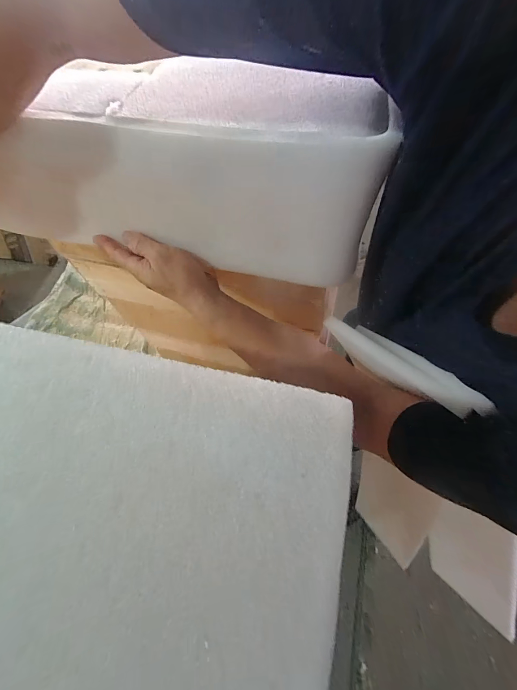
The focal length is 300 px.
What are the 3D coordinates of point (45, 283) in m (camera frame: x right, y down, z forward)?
(-1.427, -0.421, 1.937)

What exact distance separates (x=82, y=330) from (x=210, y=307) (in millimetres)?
1083

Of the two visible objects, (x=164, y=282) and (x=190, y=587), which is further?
(x=164, y=282)

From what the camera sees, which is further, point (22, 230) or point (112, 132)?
point (22, 230)

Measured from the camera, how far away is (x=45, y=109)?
243 millimetres

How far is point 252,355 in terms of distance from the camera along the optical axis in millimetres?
315

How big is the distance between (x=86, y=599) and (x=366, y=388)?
11.25 inches

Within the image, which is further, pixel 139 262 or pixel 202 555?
pixel 139 262

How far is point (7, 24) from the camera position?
182 mm

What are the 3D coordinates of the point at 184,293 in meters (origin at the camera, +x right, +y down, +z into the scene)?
(-0.079, -0.057, 0.314)

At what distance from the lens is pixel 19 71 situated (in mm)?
208

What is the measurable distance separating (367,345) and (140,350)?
1006 millimetres

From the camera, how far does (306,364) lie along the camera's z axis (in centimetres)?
31.3

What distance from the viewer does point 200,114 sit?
232mm

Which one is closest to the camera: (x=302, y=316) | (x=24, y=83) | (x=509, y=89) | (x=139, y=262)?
(x=509, y=89)

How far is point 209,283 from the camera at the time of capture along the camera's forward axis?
12.90 inches

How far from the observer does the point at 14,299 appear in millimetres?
1870

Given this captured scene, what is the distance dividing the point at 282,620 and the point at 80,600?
5.56 inches

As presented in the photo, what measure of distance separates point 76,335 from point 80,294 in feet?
0.659

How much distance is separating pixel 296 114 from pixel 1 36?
0.206 metres

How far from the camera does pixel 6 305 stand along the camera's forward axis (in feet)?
6.062

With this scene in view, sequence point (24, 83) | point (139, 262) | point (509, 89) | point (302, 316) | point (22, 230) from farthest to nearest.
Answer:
point (302, 316) > point (22, 230) > point (139, 262) > point (24, 83) > point (509, 89)

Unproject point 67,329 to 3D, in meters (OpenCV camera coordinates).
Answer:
(-0.763, -0.068, 1.169)
